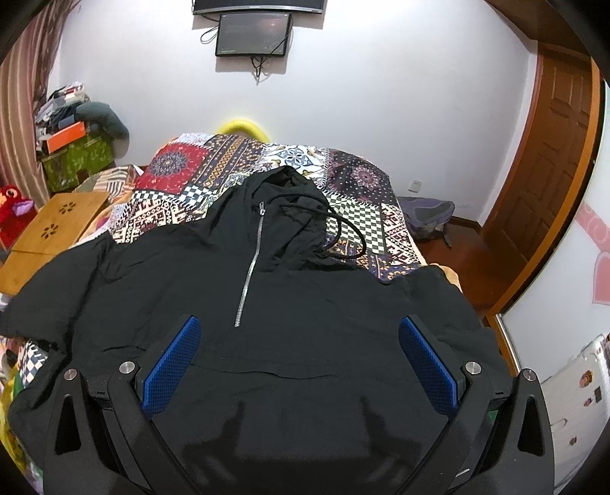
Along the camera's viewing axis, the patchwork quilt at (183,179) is fifty-two centimetres out.
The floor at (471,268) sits one hundred thirty centimetres from the camera.
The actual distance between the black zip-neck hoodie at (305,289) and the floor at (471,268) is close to one hundred fifty-three centimetres.
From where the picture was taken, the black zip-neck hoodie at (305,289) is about thirty-four centimetres away.
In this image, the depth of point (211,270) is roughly thirty-two centimetres.
